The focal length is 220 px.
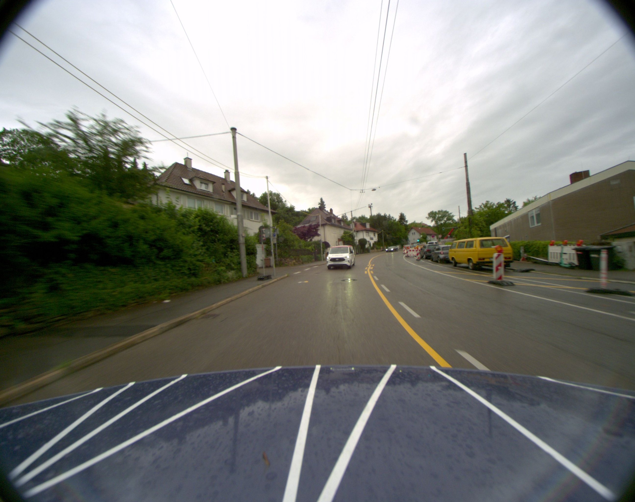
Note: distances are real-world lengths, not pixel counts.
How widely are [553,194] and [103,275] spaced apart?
1422 inches

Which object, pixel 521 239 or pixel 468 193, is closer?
pixel 468 193

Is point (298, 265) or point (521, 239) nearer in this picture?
point (298, 265)

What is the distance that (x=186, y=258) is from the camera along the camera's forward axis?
30.7ft

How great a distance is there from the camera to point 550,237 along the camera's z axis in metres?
24.3

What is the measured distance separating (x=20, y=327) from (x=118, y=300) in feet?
6.46

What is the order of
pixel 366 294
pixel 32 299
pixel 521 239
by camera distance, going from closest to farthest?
1. pixel 32 299
2. pixel 366 294
3. pixel 521 239

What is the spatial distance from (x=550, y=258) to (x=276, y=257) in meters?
20.2

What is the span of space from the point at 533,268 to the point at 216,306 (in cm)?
1708

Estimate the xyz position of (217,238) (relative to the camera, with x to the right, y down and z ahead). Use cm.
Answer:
(-617, -90, 1355)

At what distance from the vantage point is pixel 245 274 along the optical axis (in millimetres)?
13503

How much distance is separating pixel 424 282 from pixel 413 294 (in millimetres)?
2962

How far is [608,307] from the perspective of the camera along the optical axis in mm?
5925

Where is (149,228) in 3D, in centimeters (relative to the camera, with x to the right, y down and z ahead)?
(-576, -86, 758)

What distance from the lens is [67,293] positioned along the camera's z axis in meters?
5.26

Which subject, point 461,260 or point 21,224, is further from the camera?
point 461,260

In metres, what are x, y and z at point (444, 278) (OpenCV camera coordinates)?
(6.96, 1.36, 12.35)

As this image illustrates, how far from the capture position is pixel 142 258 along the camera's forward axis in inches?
290

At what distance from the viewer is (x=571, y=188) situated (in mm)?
22980

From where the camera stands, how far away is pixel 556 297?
700 centimetres

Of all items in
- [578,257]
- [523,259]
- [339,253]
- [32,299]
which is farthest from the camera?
[339,253]

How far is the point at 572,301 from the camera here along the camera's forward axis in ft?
21.4

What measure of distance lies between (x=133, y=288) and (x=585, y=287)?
1594 cm
